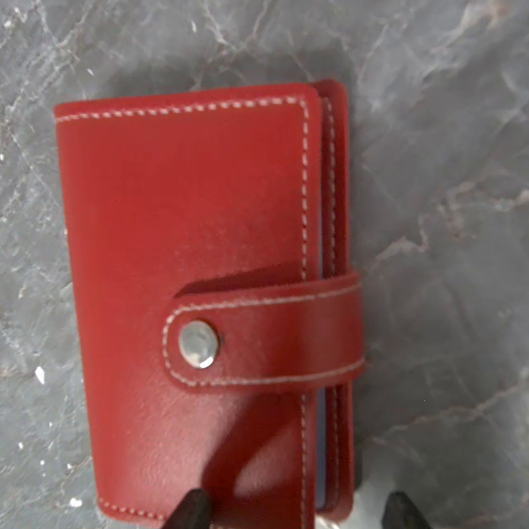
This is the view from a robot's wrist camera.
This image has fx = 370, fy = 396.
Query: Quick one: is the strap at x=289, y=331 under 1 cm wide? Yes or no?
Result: no
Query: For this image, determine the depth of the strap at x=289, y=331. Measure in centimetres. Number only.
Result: 7.9
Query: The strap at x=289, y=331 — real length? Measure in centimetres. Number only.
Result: 4.6
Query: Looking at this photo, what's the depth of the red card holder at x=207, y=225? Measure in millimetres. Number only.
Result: 84
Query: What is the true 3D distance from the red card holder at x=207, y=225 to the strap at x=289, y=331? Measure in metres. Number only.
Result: 0.029
